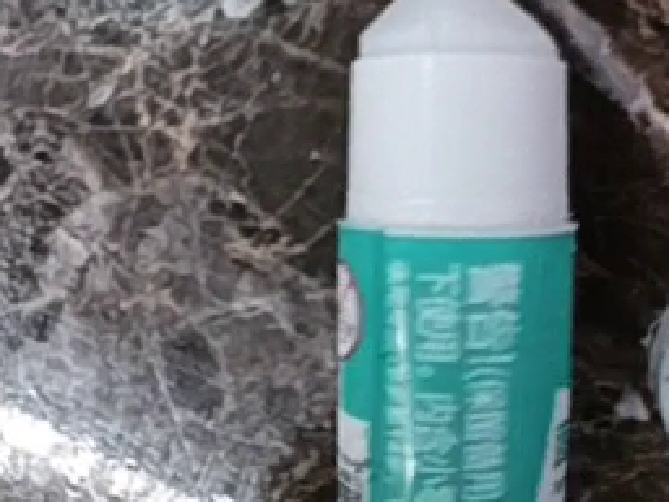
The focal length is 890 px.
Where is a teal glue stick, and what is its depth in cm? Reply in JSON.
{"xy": [456, 243], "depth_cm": 7.8}
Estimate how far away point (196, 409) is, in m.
0.104
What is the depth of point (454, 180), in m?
0.078
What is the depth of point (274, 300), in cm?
10.3
